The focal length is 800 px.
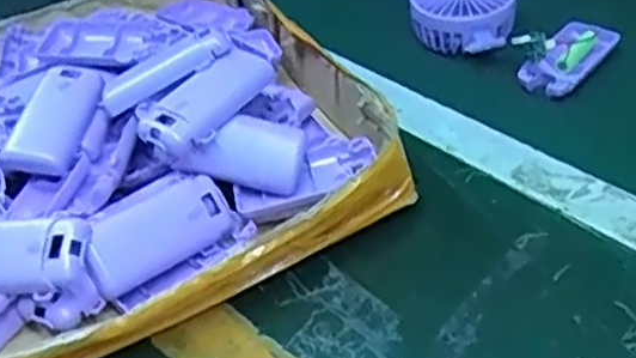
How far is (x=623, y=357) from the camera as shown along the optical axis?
43.0 cm

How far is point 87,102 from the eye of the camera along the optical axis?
56.6 cm

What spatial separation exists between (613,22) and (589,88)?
0.09 metres

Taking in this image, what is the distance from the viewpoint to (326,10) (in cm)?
112.2

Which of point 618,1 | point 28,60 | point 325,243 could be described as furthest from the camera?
point 618,1

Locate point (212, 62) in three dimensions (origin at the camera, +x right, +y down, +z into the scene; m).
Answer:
(-0.071, -0.078, 0.538)

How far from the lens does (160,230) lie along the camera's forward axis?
489mm

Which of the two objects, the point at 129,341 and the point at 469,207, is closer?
the point at 129,341

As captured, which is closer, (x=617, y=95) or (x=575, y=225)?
(x=575, y=225)

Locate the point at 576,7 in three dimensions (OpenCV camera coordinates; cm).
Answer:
(32.2, -21.3, 99.2)

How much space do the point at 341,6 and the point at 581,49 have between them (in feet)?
1.84

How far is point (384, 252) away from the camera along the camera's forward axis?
1.688ft

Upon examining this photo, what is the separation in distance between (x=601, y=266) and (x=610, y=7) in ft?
2.00

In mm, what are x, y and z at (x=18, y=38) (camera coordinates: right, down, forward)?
(-267, -125, 716)

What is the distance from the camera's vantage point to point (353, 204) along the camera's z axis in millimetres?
482

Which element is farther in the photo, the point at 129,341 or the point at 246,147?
the point at 246,147

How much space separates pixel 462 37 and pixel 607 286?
27.7 cm

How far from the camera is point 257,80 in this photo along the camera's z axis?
52.7 cm

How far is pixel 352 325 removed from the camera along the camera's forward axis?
46.7 centimetres

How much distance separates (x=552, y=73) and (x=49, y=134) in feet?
1.25

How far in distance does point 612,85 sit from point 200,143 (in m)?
0.69

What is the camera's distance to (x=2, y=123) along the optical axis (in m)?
0.57

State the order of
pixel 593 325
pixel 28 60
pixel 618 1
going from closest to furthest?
pixel 593 325 < pixel 28 60 < pixel 618 1
